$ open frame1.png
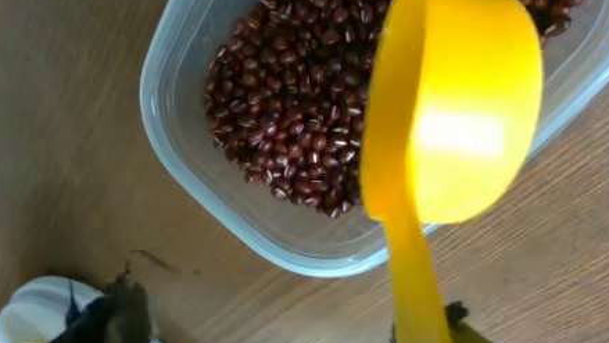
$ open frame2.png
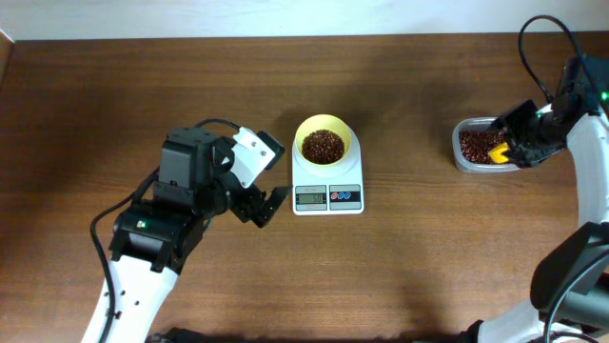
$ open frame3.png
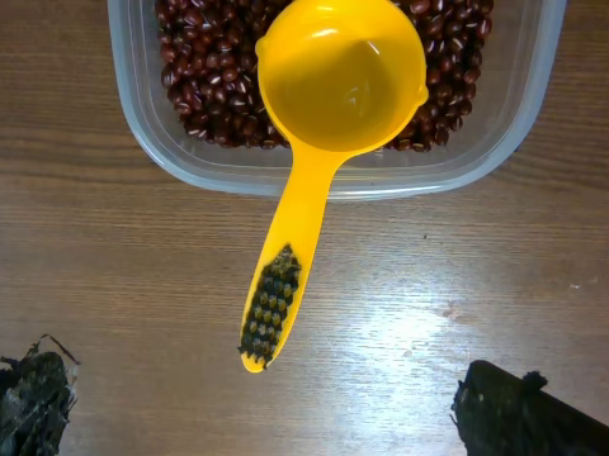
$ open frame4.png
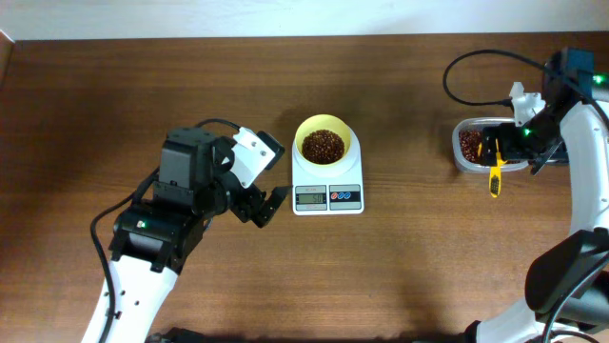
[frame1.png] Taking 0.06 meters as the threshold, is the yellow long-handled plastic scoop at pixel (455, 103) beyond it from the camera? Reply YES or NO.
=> YES
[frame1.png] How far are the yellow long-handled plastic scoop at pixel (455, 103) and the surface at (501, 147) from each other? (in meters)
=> approx. 0.015 meters
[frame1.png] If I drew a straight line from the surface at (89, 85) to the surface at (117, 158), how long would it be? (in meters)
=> approx. 0.049 meters
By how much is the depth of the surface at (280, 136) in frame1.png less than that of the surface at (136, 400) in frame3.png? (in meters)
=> 0.100 meters
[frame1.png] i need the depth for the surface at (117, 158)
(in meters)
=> approx. 0.287 meters
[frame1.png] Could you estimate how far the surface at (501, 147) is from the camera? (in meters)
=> approx. 0.101 meters
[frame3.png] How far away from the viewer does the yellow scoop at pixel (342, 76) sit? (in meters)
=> approx. 0.164 meters
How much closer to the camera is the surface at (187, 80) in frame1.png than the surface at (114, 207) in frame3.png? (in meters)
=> 0.062 meters
